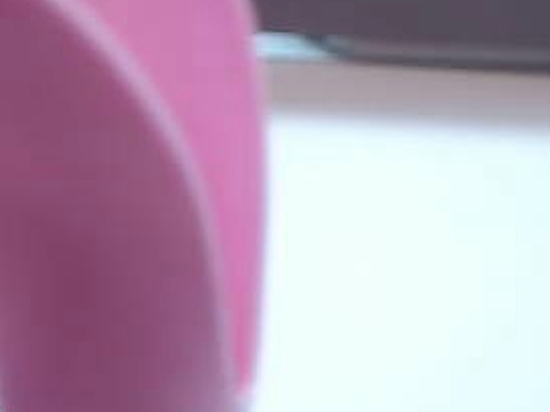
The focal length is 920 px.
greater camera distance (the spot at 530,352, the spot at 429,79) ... spot at 429,79
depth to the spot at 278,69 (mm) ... 665
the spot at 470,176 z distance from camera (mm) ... 523
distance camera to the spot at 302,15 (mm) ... 650
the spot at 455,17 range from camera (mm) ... 650
